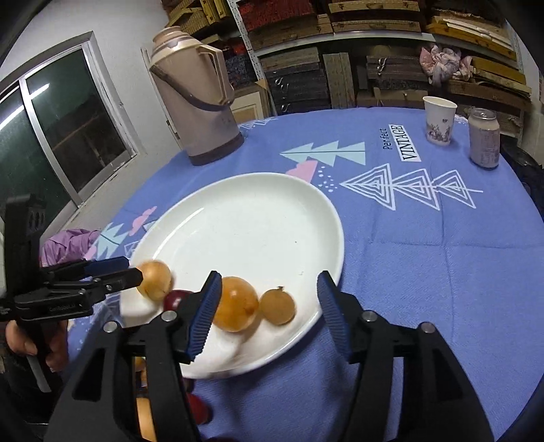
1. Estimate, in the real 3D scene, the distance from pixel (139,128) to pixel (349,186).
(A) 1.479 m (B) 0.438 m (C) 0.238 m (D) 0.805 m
(A) 1.479 m
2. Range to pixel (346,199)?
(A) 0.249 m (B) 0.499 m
(A) 0.249 m
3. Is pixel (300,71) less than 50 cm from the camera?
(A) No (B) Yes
(A) No
